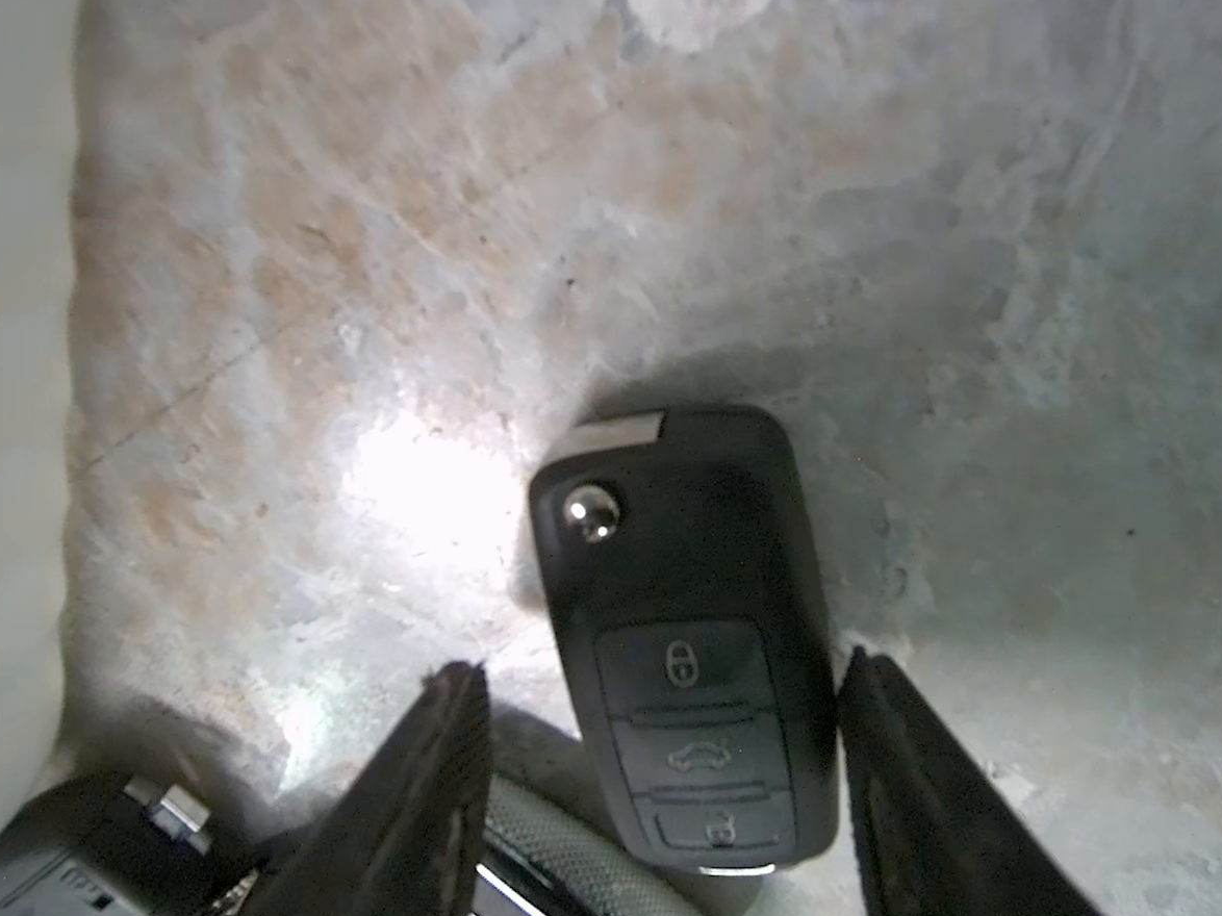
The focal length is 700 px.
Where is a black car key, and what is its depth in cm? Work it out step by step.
Position in the image: (667, 497)
Opposite edges: (647, 414), (742, 874)
Apparent span = sqrt((742 - 647)**2 + (874 - 414)**2) = 470 px
Real span ~ 6.3 cm
Distance from the camera = focal length * real span / apparent span = 700 * 6.3 / 470 = 9.4 cm
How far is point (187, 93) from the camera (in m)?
0.09
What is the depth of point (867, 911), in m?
0.07
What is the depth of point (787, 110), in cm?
8.5
